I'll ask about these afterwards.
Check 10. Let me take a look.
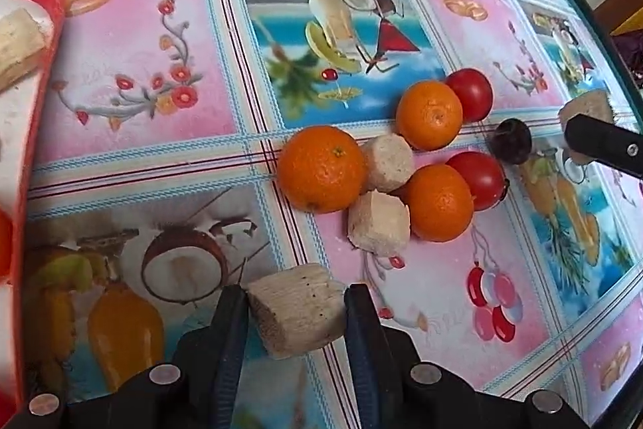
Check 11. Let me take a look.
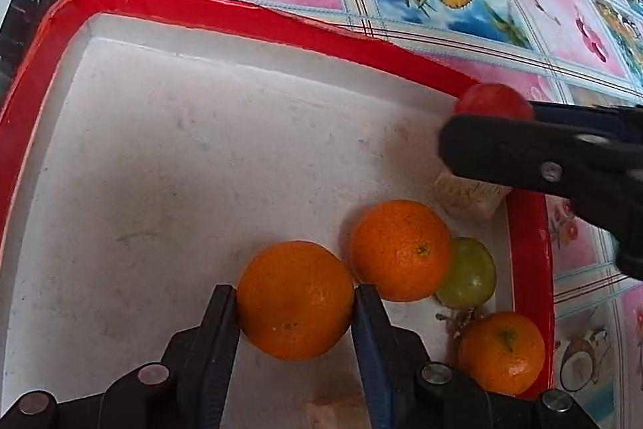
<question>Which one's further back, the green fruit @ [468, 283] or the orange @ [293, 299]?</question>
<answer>green fruit</answer>
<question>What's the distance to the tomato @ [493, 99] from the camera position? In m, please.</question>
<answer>0.118</answer>
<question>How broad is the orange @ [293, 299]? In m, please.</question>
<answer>0.033</answer>
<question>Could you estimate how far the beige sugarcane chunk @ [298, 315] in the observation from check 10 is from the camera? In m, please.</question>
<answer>0.114</answer>
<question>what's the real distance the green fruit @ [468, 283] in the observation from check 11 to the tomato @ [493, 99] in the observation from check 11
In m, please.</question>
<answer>0.066</answer>
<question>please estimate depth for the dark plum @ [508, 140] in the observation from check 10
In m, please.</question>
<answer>0.219</answer>
